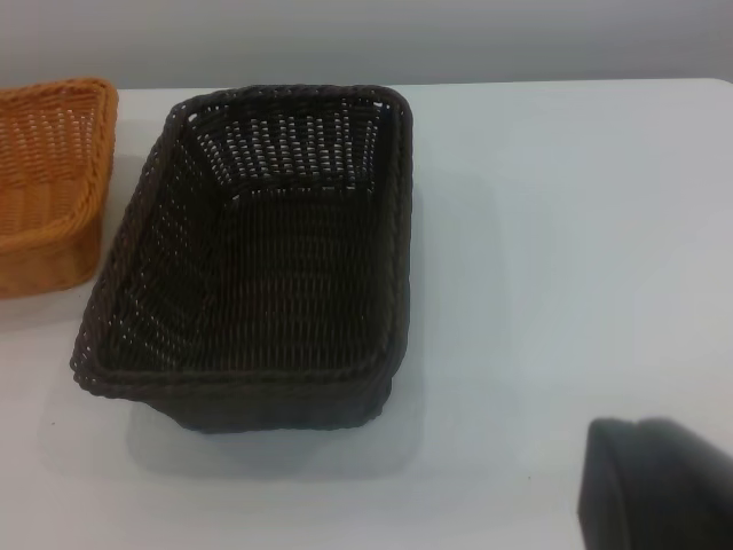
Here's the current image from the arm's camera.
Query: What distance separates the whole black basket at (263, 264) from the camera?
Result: about 54.7 cm
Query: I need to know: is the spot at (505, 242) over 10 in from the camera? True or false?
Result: true
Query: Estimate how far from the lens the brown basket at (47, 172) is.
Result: about 61.3 cm
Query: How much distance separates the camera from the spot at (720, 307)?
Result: about 50.5 cm
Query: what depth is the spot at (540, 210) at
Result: about 57.9 cm
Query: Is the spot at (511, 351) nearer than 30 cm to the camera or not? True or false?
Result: false
